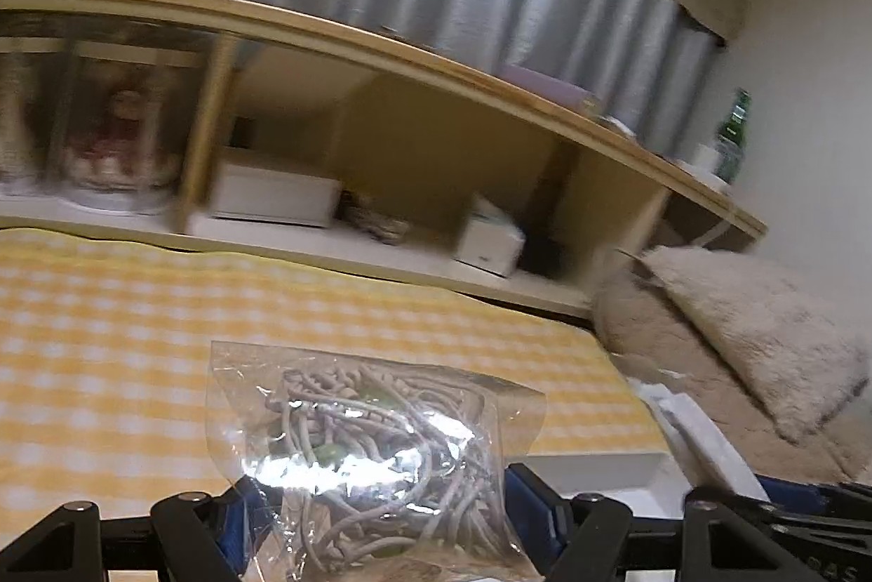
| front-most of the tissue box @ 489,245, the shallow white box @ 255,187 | The shallow white box |
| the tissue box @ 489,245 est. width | 10 centimetres |
